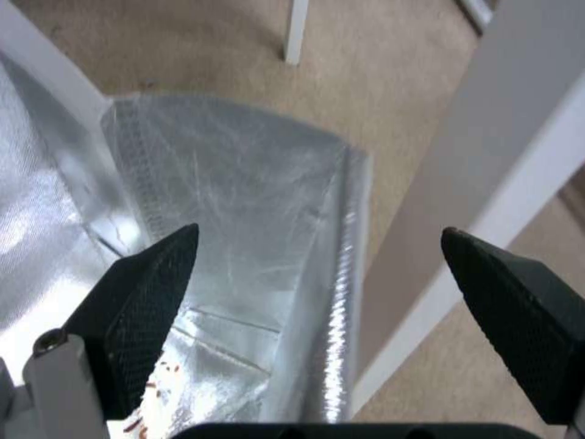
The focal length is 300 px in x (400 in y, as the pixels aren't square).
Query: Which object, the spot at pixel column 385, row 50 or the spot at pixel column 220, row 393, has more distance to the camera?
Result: the spot at pixel column 385, row 50
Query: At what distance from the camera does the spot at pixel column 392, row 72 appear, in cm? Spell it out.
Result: seventy-one centimetres
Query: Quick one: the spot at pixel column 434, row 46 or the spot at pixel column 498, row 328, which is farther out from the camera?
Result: the spot at pixel column 434, row 46
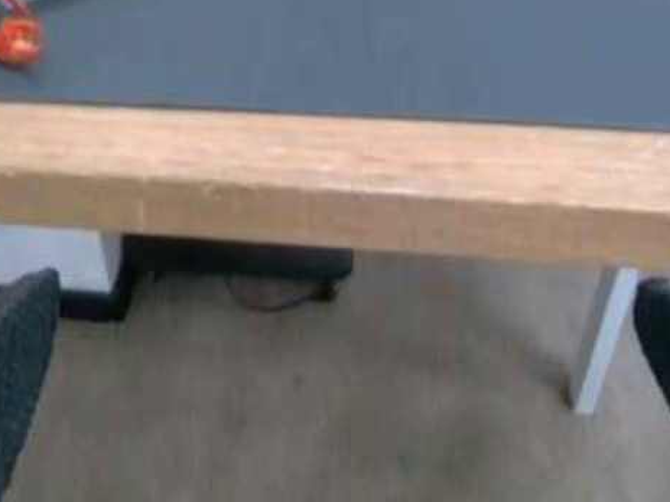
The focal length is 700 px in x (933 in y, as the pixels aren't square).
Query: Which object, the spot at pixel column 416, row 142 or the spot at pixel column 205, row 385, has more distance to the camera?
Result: the spot at pixel column 205, row 385
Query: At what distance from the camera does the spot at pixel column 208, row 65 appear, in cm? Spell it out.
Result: thirty centimetres
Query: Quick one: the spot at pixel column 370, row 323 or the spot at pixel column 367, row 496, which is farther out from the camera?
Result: the spot at pixel column 370, row 323
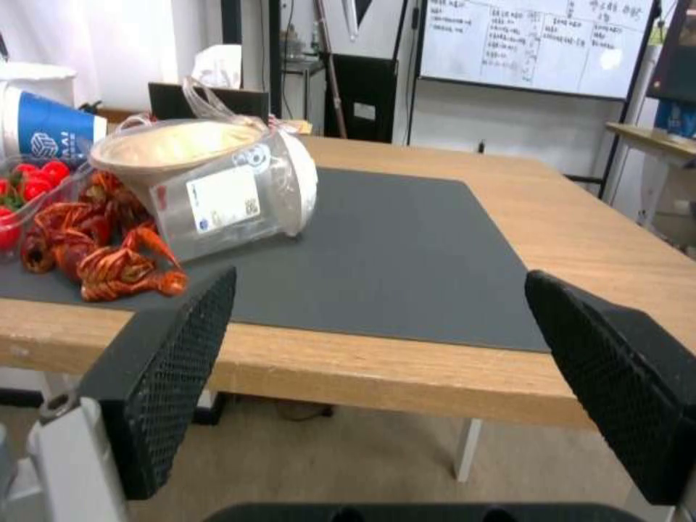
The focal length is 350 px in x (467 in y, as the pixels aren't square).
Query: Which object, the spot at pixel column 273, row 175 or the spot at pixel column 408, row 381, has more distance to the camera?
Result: the spot at pixel column 273, row 175
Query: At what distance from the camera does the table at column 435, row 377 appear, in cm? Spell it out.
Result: twenty-four centimetres
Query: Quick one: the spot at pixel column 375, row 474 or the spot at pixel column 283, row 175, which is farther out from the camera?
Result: the spot at pixel column 375, row 474
